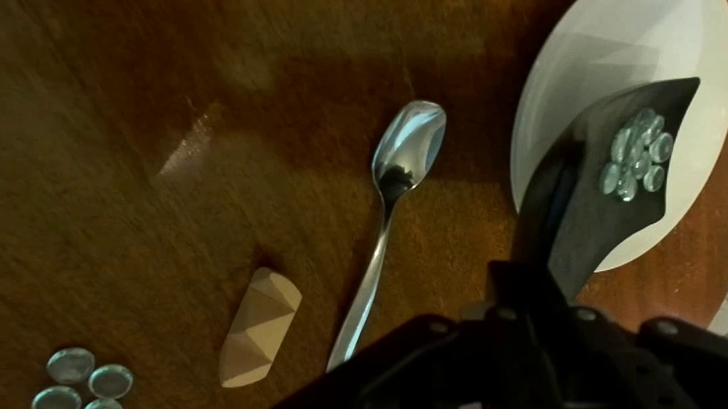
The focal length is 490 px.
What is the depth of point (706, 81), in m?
0.380
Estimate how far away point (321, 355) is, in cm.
33.4
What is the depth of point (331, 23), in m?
0.255
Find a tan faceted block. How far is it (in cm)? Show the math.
Pixel: (259, 331)
Edges: (232, 321), (281, 344)
Size in pixels = √((281 - 232)² + (344 - 321)²) = 54 px
Real size ≈ 3.2 cm
Depth = focal length × real size / size in pixels = 490 × 3.2 / 54 = 29.0 cm
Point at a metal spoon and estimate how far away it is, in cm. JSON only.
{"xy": [400, 175], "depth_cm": 29.7}
